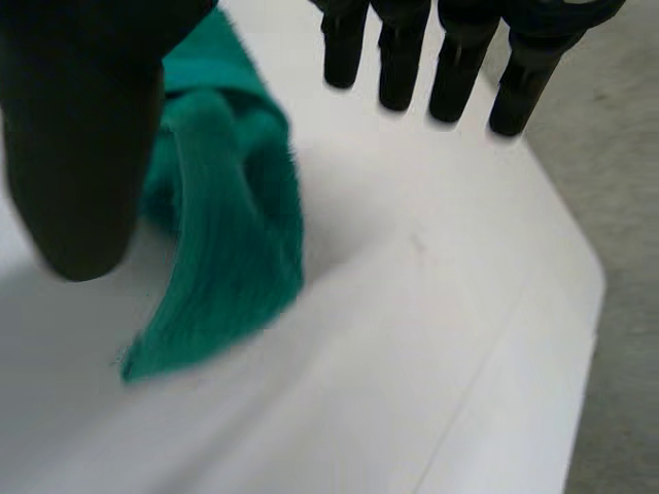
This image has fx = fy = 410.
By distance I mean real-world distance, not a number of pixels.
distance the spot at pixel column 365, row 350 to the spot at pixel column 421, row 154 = 8.5 inches
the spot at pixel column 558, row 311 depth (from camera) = 17.9 inches
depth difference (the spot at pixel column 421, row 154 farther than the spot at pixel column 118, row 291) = 8.3 inches
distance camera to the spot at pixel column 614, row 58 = 20.1 inches
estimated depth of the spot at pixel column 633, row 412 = 27.0 inches
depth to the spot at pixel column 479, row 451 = 11.3 inches
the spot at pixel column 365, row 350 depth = 10.2 inches
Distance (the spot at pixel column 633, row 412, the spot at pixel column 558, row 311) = 16.1 inches
